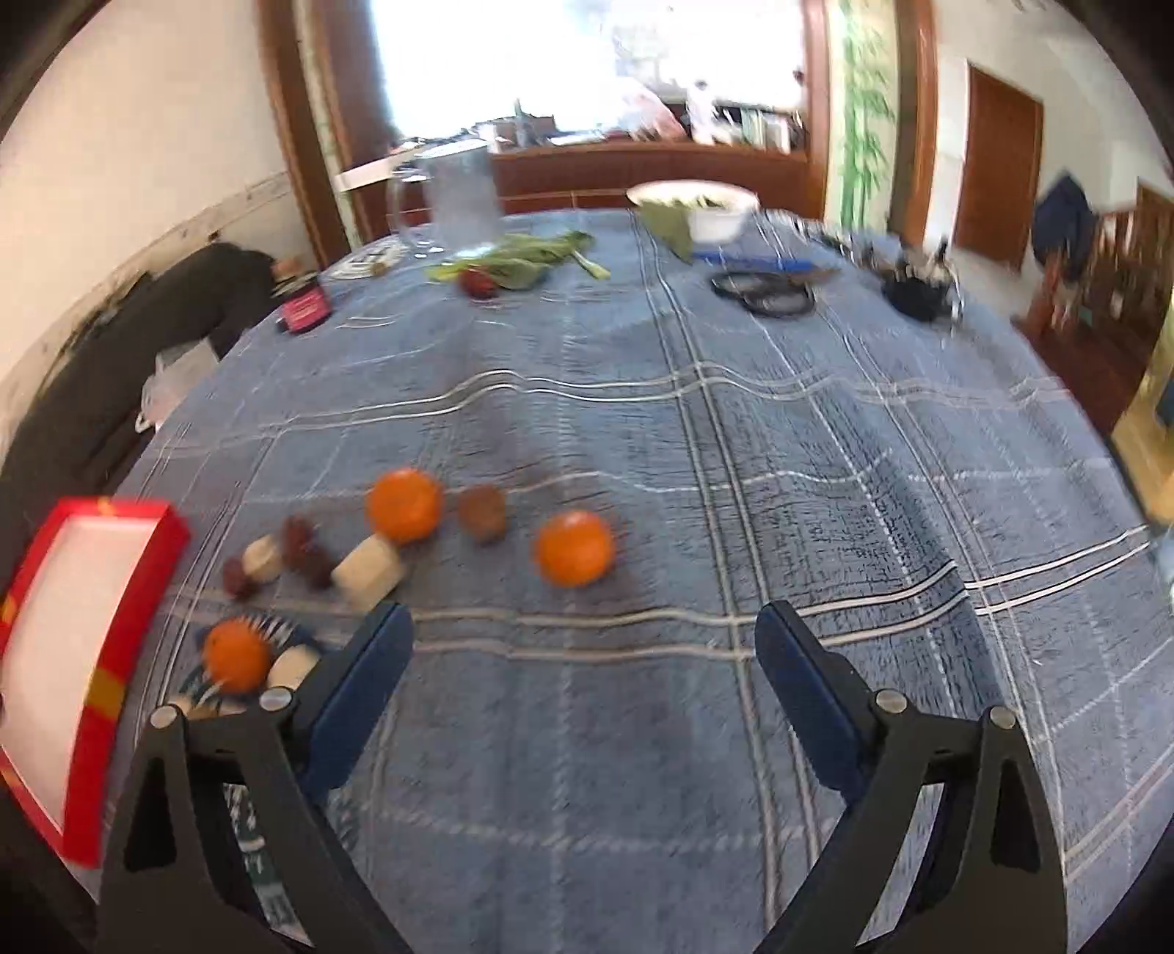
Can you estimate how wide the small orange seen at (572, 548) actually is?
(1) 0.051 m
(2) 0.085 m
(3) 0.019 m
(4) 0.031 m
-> (4) 0.031 m
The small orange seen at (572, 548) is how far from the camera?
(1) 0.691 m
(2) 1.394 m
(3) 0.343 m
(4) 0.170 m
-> (4) 0.170 m
